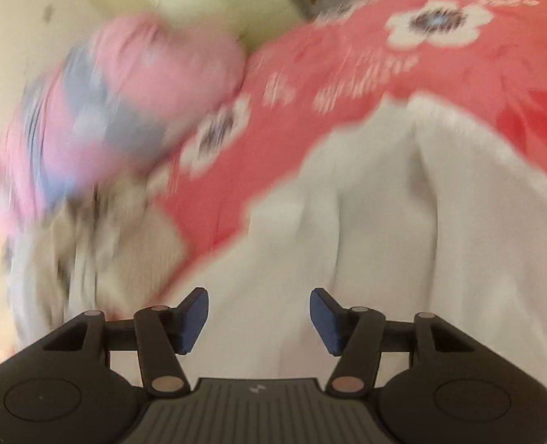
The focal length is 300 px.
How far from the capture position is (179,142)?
2.537 feet

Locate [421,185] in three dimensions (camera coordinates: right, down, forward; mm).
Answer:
(128, -32, 239)

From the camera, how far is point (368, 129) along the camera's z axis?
0.33 metres

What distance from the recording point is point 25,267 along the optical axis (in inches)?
16.93

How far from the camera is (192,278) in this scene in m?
0.36

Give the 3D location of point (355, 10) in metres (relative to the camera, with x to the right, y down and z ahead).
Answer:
(0.237, -0.586, 0.674)

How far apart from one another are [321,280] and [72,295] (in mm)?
412

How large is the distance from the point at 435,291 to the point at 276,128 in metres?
0.39

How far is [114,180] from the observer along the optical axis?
0.73 m

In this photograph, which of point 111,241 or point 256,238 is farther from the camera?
point 111,241

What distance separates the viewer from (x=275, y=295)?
26.8cm

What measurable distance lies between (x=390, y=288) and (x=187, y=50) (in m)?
0.79

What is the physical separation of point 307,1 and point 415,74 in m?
1.67

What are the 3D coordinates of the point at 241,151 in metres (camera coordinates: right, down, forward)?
(-0.056, -0.126, 0.529)

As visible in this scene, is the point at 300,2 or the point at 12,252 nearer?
the point at 12,252

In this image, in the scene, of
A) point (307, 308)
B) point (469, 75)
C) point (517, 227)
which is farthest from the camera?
point (469, 75)

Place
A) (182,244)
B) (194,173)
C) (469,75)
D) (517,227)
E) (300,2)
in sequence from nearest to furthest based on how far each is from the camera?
(517,227), (469,75), (182,244), (194,173), (300,2)

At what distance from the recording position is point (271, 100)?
0.59 m

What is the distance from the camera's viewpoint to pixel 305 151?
401mm

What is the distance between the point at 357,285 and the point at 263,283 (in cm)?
9.7

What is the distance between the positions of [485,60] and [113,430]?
46.3 centimetres

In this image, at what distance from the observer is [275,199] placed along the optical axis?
356mm
